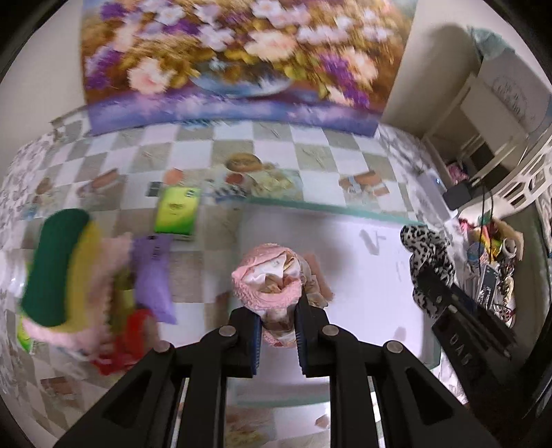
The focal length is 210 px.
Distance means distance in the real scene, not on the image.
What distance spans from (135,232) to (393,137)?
1.811ft

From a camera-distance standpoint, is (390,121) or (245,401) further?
(390,121)

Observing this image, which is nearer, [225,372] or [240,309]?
[225,372]

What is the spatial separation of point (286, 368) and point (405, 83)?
1.993 feet

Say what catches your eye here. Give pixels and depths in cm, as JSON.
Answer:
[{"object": "green packet", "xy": [178, 214], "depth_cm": 22.8}, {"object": "white tray", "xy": [362, 276], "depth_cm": 26.2}, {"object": "table", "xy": [276, 155], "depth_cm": 31.4}, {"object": "flower painting", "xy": [242, 59], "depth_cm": 24.4}, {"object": "pink scrunchie", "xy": [267, 276], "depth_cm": 10.6}]

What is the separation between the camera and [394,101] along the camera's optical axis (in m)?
0.382

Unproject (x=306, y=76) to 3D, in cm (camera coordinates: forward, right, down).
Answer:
(28.0, 5.3, -27.0)

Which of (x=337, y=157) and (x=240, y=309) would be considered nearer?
(x=240, y=309)

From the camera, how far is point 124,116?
0.890 feet

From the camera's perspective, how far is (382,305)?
0.251 meters

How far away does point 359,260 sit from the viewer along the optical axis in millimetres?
270

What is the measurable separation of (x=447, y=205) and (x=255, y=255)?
0.430 m

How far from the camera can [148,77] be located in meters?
0.230

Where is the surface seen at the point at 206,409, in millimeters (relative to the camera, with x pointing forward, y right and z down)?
(42, -19, 47)

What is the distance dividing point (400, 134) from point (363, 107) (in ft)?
0.592

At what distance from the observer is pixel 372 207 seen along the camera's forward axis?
31.3 cm

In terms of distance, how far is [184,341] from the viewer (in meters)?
0.199

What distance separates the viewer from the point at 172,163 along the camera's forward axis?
279mm
